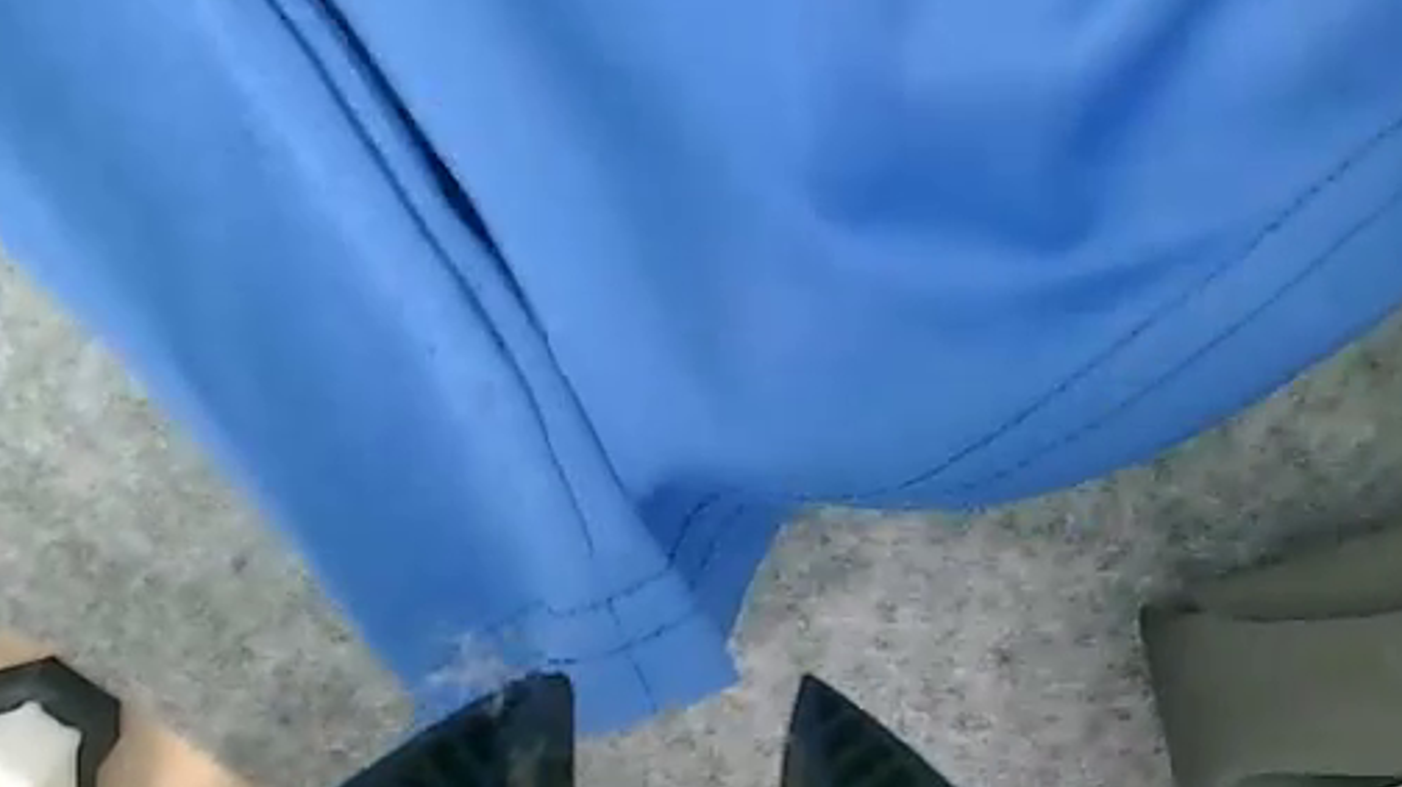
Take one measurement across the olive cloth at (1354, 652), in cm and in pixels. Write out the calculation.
Actual size ~ 3.3 cm
Edges: (1317, 539), (1398, 782)
Size in the image = sqrt((1398 - 1317)**2 + (782 - 539)**2) = 256 px
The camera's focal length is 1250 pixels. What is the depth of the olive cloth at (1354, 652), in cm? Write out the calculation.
Depth = focal length * actual size / size in the image = 1250 * 3.3 / 256 = 16.1 cm
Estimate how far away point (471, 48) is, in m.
0.150
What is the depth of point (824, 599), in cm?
19.0
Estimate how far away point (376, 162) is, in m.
0.157
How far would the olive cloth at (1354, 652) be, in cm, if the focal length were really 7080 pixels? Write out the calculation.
Depth = focal length * actual size / size in the image = 7080 * 3.3 / 256 = 91.3 cm
